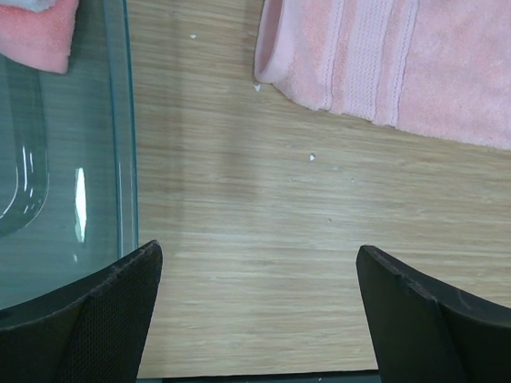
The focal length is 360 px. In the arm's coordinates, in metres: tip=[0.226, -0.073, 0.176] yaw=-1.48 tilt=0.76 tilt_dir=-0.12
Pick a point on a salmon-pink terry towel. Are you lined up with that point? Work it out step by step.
Salmon-pink terry towel: at (456, 64)
Where the gripper would land, going straight down: (226, 202)
Offset right in the picture ≈ 0.214 m
Offset up in the picture ≈ 0.126 m
Picture right, in the arm's axes = (cos(yaw), sin(yaw)) = (cos(-1.48), sin(-1.48)) = (0.091, -0.996)
Picture up, in the arm's axes = (-sin(yaw), cos(yaw)) = (0.996, 0.091)
Move = offset right · picture right + offset up · picture up = 0.214 · (0.091, -0.996) + 0.126 · (0.996, 0.091) = (0.145, -0.202) m
New position = tip + move = (0.226, -0.073) + (0.145, -0.202) = (0.371, -0.275) m
Length of the move = √(0.145² + (-0.202)²) = 0.249 m
Lined up (within 0.02 m)? 0.249 ≥ 0.02, so no
